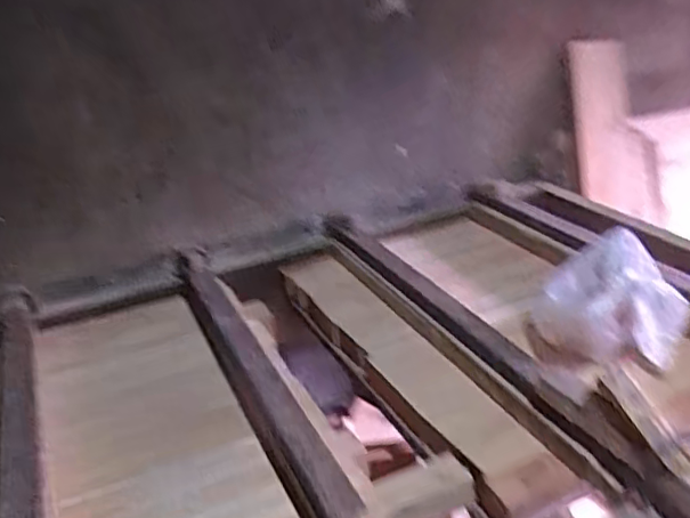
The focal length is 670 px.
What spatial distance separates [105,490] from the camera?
1014mm

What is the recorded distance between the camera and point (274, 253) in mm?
1775

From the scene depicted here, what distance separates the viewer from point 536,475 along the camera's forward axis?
92.5 cm

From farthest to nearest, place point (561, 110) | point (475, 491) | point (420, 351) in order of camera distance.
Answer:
point (561, 110) > point (420, 351) > point (475, 491)

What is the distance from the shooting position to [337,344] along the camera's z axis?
1409 mm

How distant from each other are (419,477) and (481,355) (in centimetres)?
30.9

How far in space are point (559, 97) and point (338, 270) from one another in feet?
3.19

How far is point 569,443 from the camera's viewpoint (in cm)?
95.6

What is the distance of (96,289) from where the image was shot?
167.7cm

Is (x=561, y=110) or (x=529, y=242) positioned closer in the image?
(x=529, y=242)

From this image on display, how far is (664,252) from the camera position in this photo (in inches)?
60.85

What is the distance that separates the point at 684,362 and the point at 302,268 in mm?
886

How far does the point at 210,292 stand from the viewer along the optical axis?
1430mm

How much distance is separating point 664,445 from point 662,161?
1.55 metres

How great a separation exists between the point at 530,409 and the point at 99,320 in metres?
1.02

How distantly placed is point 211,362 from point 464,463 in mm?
568

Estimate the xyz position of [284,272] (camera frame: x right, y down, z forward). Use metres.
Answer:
(-0.151, 0.033, 1.685)

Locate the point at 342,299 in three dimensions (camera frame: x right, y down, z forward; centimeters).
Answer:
(-0.5, 9.5, 157.7)

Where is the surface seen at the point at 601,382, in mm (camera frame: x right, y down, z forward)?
(329, 159, 855)

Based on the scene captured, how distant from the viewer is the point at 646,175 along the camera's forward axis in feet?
7.01

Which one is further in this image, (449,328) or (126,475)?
(449,328)

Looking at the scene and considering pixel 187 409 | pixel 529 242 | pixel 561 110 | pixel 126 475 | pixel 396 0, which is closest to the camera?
pixel 126 475
